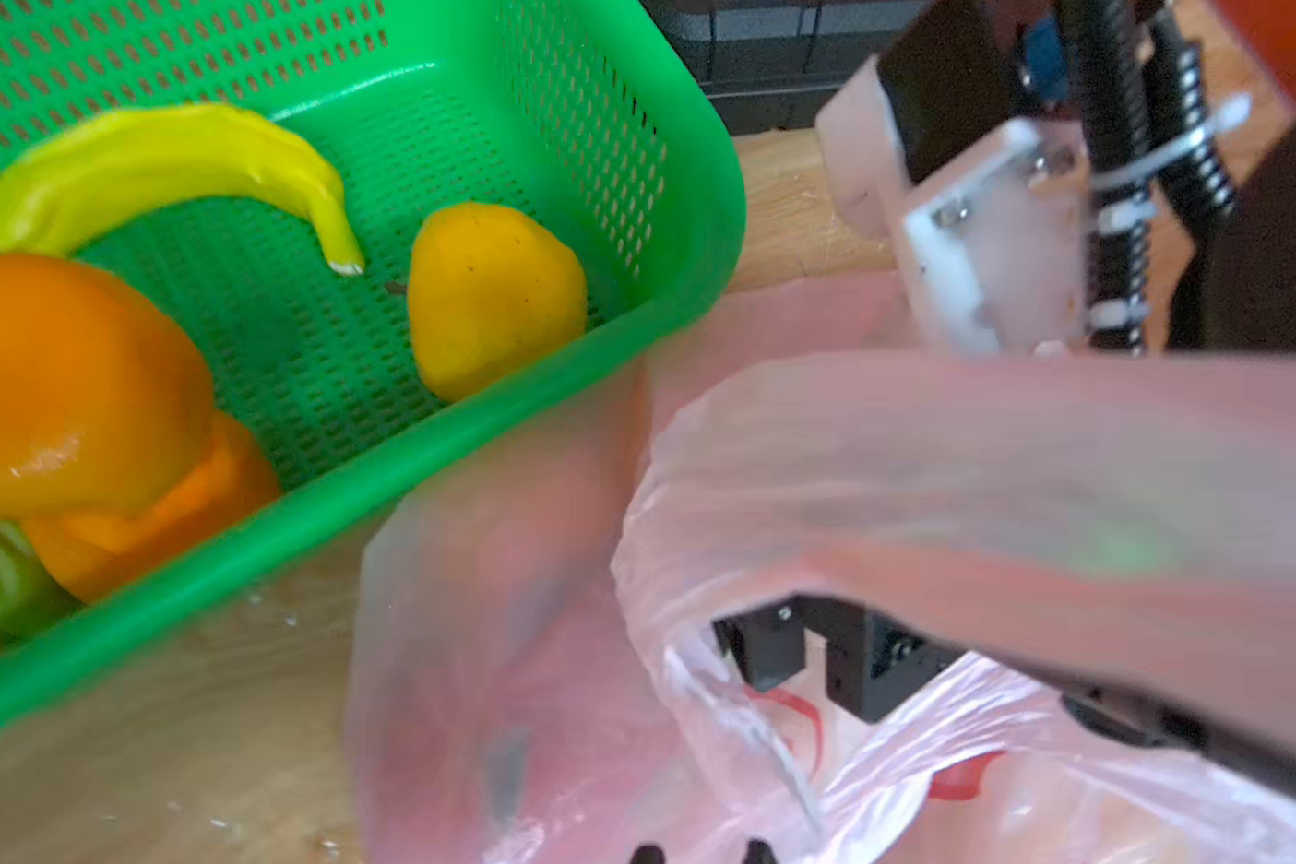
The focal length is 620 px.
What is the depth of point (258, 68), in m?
0.294
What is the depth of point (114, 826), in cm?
23.6
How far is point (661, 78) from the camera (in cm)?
23.7
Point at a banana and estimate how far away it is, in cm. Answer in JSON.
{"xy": [139, 159], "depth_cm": 26.8}
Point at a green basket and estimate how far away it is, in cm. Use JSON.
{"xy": [520, 98], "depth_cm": 31.5}
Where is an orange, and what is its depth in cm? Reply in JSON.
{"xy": [22, 386], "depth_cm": 16.7}
